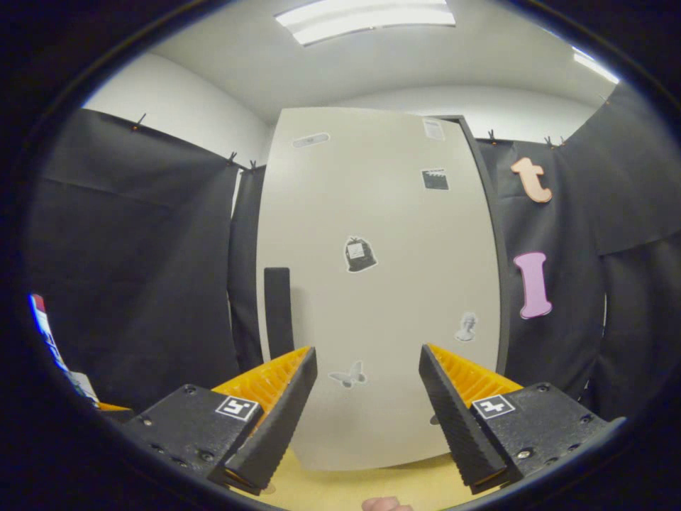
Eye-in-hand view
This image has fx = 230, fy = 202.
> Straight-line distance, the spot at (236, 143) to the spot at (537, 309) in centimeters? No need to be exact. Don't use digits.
two hundred fifty-nine centimetres
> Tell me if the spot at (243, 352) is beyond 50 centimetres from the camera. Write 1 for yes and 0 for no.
1
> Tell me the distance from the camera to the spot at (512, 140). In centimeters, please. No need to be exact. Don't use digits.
eighty-two centimetres
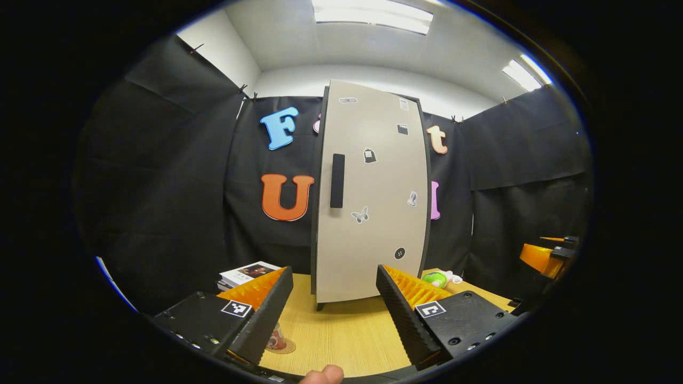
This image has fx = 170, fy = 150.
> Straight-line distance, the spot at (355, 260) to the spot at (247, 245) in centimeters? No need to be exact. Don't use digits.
seventy-four centimetres
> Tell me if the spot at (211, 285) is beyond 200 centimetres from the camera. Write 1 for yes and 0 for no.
0
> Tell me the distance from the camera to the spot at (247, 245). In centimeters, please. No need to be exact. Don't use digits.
eighty-four centimetres
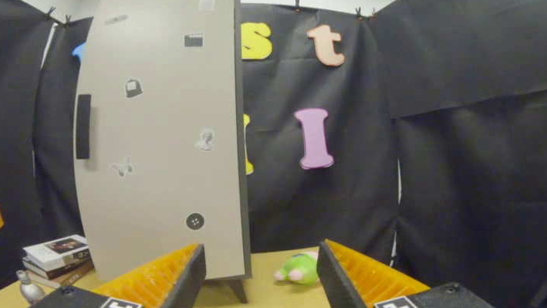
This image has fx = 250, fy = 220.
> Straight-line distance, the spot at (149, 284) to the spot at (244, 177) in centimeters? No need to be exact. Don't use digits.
forty-five centimetres
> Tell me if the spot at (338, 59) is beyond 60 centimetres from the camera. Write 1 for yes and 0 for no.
1
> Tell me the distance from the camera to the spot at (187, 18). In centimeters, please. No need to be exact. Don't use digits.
fifty-two centimetres
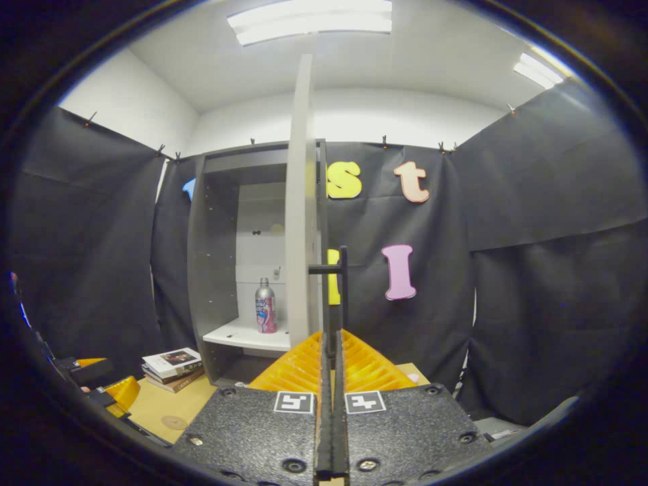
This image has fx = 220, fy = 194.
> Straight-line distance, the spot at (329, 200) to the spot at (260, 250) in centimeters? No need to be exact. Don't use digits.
fifty-one centimetres
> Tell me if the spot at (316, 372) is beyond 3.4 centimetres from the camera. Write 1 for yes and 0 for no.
1
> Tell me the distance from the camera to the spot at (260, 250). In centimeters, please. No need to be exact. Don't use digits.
eighty-two centimetres
